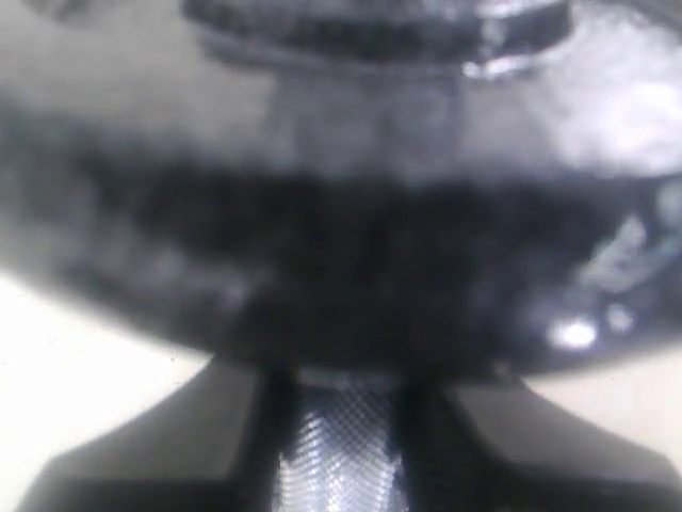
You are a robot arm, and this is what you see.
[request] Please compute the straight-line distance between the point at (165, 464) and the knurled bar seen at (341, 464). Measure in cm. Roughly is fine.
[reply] 5 cm
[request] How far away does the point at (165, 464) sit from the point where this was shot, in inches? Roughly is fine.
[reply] 2 in
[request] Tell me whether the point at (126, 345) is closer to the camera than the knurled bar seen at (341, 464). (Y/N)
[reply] N
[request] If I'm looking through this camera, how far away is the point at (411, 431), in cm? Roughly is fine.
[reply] 10 cm
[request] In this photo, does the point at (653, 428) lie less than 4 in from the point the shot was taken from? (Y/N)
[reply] N
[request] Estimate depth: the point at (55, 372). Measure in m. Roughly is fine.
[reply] 0.19 m
